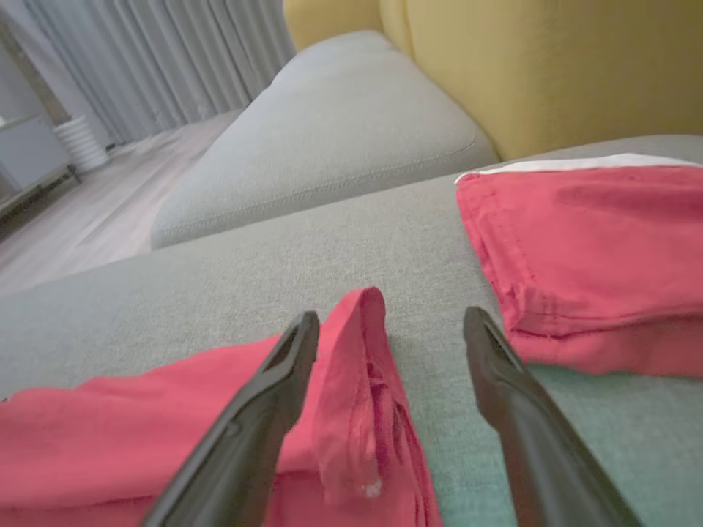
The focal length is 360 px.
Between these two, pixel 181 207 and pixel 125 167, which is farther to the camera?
pixel 125 167

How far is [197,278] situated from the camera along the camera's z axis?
29.9cm

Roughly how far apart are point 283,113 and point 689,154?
0.714 meters

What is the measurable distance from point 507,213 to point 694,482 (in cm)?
13.6

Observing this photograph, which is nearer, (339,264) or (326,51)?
(339,264)

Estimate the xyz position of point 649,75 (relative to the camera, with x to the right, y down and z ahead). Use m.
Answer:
(0.329, -0.210, 0.377)

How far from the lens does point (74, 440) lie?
0.162m

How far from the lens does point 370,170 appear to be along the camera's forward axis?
51.0 centimetres

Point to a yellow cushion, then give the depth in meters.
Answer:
[575, 65], 0.387 meters

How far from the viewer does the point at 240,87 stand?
3.372 meters

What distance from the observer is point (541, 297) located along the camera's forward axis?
0.472ft

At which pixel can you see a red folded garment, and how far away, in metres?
(649, 249), 0.143 metres

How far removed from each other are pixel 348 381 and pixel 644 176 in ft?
0.640

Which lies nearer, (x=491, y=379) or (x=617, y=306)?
(x=491, y=379)

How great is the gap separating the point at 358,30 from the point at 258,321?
2.588m

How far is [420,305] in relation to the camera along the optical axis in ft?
0.649

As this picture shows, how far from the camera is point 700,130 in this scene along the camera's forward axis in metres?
0.408

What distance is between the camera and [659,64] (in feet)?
1.213

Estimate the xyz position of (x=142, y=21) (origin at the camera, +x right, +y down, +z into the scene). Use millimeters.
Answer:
(-1653, -1919, 3109)
